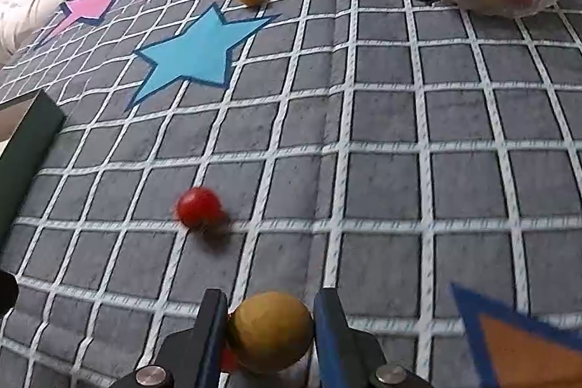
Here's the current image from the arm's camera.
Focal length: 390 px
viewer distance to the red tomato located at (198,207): 7 inches
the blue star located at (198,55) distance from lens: 11 inches
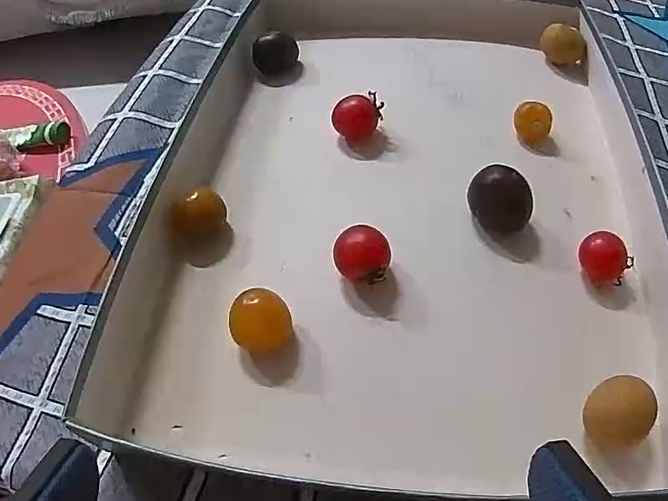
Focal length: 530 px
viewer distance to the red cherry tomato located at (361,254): 8 inches
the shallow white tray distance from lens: 7 inches
